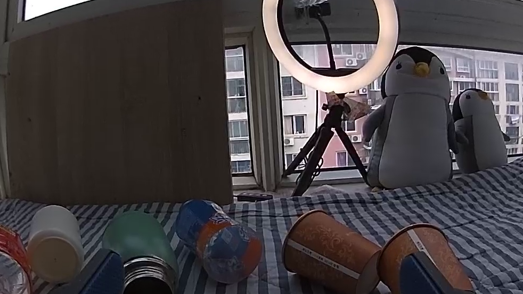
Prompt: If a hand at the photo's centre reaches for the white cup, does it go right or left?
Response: Left

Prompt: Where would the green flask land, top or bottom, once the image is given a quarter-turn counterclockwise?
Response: Bottom

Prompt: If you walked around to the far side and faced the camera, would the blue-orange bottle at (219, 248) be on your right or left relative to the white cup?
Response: Left

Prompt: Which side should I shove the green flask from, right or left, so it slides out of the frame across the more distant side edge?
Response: Left

